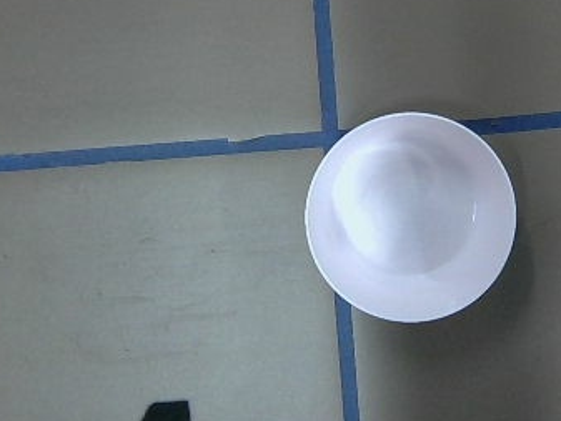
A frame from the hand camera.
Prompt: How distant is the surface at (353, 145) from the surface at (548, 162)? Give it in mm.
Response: 124

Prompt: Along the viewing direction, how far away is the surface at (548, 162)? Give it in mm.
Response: 469

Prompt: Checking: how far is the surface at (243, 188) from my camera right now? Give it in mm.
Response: 492

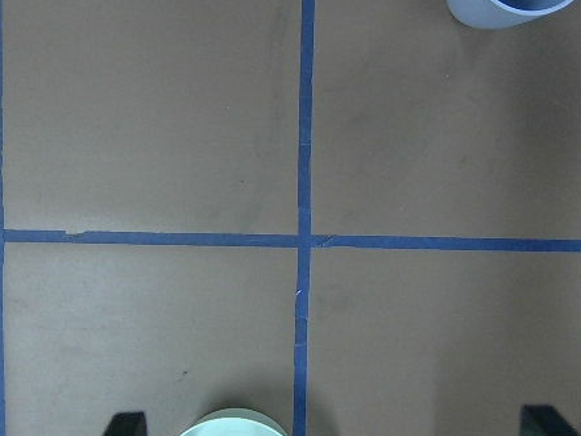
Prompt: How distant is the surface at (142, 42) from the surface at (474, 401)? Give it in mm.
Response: 391

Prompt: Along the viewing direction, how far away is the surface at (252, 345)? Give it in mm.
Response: 498

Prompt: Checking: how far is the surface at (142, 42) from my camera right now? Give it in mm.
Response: 469

